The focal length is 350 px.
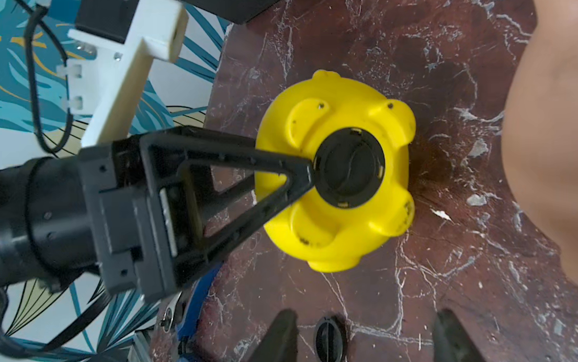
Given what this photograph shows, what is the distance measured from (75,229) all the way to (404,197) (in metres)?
0.169

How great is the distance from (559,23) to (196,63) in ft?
2.112

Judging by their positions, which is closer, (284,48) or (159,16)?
(159,16)

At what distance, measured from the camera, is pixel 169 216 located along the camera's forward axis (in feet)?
0.553

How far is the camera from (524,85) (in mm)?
113

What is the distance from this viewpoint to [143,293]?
0.173 meters

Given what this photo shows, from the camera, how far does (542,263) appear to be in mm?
179

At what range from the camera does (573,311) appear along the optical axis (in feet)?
0.544

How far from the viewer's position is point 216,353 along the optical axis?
0.464m

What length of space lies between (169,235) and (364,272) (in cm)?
16.9

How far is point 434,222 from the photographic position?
0.238 metres

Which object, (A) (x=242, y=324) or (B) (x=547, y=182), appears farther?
(A) (x=242, y=324)

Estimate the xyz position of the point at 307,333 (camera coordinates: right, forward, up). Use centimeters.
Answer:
(2.1, 33.6, -12.2)

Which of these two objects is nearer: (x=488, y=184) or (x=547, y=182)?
(x=547, y=182)

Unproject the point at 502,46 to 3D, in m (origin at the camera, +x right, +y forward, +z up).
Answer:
(0.143, 0.205, 0.083)

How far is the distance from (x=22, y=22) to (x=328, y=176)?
55.2 cm

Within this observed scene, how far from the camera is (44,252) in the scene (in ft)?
0.672
